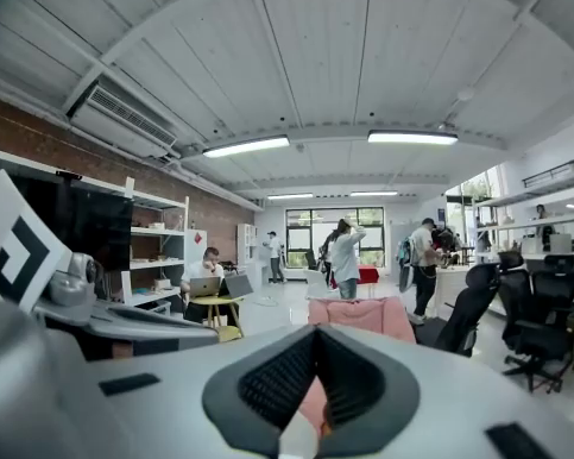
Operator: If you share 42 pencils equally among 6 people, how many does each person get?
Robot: Each person gets 7 pencils.
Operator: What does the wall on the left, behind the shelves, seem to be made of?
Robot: It seems to be made of brick.
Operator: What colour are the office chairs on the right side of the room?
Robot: Black
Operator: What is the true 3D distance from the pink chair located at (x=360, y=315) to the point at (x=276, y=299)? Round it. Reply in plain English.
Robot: It's about 10ft.
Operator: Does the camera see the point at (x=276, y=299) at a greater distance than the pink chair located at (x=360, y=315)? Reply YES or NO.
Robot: YES
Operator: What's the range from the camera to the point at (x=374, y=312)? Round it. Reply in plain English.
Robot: It's roughly 3ft from the lens.
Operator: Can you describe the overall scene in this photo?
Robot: This is a bright indoor workspace with a pale ceiling, long strip lights and windows at the far end. Several people are standing around the room, and one is seated with a laptop on the left. Shelves line the sides, and part of the gripper fills the foreground.
